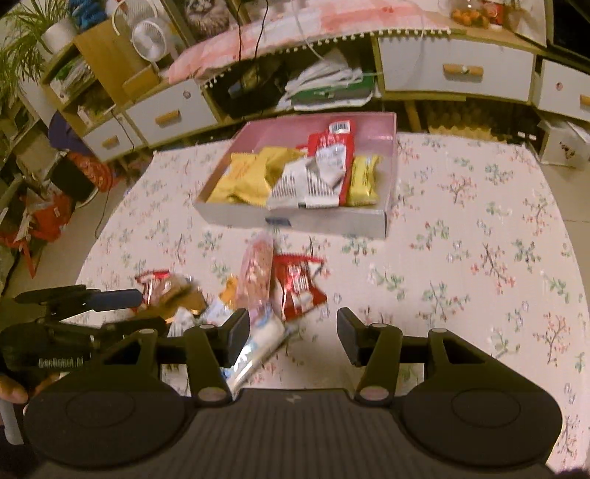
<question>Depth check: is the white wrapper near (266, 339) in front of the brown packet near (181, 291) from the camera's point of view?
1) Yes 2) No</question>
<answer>1) Yes</answer>
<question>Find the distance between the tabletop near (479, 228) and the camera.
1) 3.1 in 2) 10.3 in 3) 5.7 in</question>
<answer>2) 10.3 in</answer>
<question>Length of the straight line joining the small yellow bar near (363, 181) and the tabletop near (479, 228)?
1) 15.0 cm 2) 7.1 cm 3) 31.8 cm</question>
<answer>1) 15.0 cm</answer>
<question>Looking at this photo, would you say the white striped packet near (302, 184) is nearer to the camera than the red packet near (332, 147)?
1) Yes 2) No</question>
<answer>1) Yes</answer>
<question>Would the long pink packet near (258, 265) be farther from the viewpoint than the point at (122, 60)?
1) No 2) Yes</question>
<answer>1) No</answer>
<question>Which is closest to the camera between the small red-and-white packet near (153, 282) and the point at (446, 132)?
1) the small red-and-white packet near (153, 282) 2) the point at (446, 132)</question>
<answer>1) the small red-and-white packet near (153, 282)</answer>
